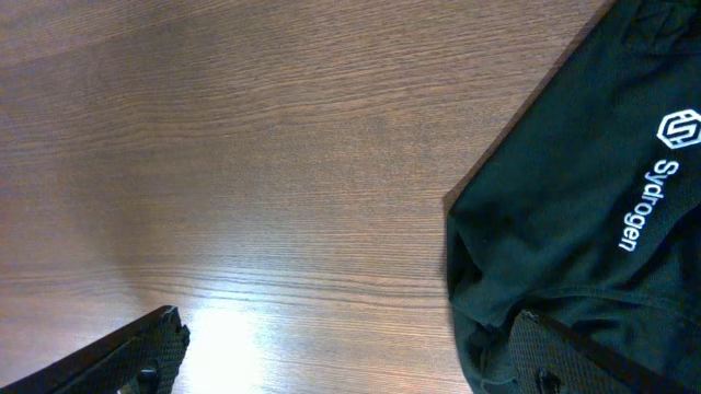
How far should the end effector advance along its axis to be level with the small white logo located at (680, 126)?
14.6cm
How far should the end effector advance along its axis to be level with the black garment located at (575, 213)?
15.0cm
vertical distance from gripper axis to the small white logo located at (680, 126) (tool frame)?
up 2.0cm
